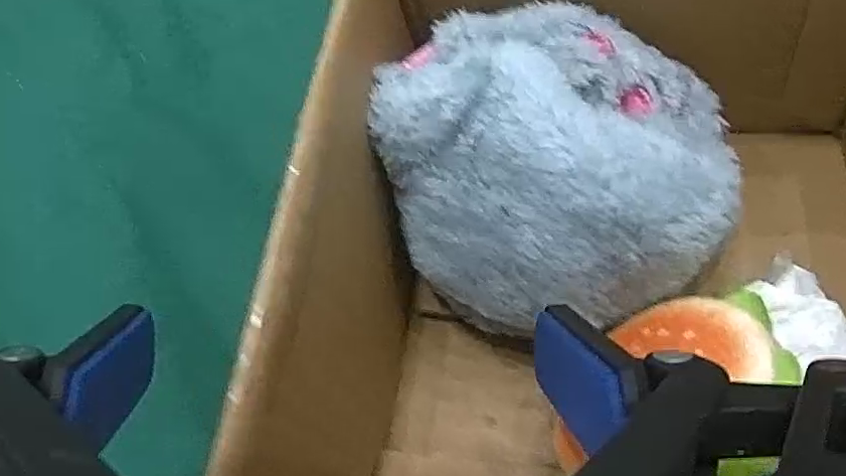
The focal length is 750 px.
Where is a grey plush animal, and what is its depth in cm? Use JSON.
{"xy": [555, 159], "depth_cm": 15.5}
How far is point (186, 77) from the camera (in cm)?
31.7
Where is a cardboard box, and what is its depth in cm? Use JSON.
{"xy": [823, 18], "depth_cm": 17.1}
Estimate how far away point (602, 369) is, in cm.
10.3
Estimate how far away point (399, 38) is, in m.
0.20
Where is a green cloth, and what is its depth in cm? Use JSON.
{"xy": [57, 127], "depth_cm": 32.3}
